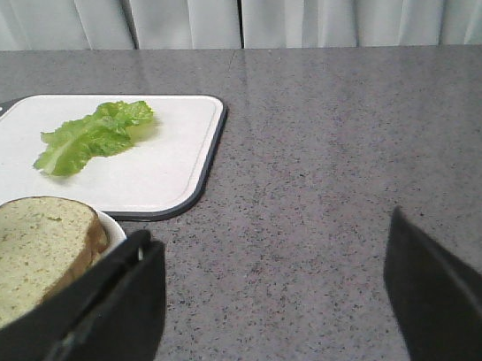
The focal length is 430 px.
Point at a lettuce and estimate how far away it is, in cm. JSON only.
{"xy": [100, 134], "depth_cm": 52.4}
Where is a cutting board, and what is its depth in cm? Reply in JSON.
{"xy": [153, 181], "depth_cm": 46.7}
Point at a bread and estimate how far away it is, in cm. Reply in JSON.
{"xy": [42, 241], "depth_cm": 35.2}
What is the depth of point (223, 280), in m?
0.36
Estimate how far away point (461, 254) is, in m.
0.38
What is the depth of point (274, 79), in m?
0.67
